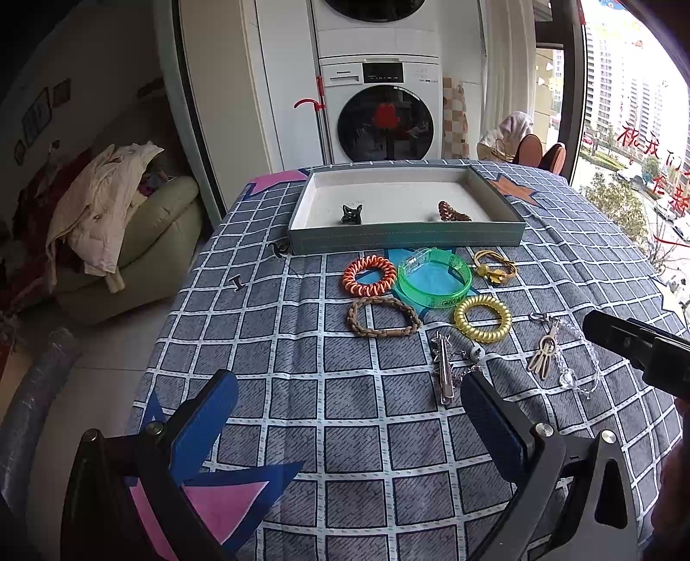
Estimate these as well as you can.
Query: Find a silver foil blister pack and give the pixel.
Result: I'd need a view that shows the silver foil blister pack, and this one doesn't.
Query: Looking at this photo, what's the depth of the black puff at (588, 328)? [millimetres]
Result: This image doesn't seem to have a black puff in it.
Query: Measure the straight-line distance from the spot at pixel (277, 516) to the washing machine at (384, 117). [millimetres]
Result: 1432 millimetres
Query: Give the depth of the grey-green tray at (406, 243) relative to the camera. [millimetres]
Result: 295 millimetres or so.
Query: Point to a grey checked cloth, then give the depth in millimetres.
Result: (345, 432), 165 millimetres
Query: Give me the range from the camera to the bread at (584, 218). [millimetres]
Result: I don't see any bread in this image.
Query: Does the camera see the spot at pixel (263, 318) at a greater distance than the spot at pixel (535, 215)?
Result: no
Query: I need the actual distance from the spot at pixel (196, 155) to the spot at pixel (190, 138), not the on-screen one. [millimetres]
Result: Close to 86 millimetres.
